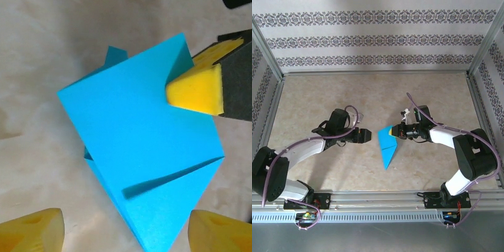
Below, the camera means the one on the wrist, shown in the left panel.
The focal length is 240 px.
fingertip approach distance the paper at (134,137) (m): 0.088
